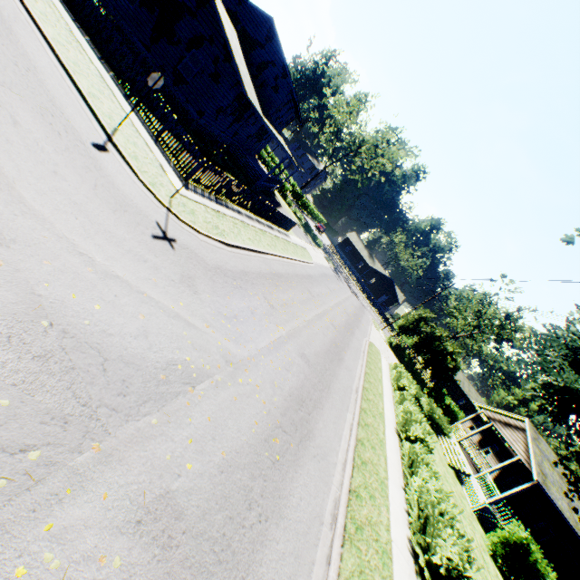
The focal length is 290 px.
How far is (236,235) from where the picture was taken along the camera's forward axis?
13.7 metres

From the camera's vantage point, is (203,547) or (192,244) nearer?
(203,547)

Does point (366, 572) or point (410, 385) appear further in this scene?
point (410, 385)

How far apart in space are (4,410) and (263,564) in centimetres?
433

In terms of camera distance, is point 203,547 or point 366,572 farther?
point 366,572

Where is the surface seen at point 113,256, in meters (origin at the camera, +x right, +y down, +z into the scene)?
(-3.70, -0.69, 6.09)

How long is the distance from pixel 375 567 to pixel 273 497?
3549mm

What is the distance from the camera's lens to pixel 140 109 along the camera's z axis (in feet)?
43.2

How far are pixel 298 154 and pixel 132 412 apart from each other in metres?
84.8

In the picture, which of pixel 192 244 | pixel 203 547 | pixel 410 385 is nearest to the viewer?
pixel 203 547

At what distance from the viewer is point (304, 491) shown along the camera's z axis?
653 centimetres

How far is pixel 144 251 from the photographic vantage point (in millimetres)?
7086

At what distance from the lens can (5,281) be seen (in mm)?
4035

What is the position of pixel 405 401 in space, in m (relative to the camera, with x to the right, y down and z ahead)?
(7.68, 7.44, 19.27)

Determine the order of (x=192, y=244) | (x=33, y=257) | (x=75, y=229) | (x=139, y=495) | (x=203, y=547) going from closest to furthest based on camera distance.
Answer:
(x=139, y=495), (x=203, y=547), (x=33, y=257), (x=75, y=229), (x=192, y=244)

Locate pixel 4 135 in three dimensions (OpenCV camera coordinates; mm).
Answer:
(-5584, -3018, 5664)

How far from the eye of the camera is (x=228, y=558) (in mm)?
4230

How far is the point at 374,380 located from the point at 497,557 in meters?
11.4

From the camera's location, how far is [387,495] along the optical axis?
383 inches

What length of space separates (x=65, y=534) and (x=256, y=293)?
8.93 m

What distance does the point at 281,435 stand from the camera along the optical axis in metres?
7.11

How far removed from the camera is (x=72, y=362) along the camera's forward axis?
412cm

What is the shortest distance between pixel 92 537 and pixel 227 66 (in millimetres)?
23150
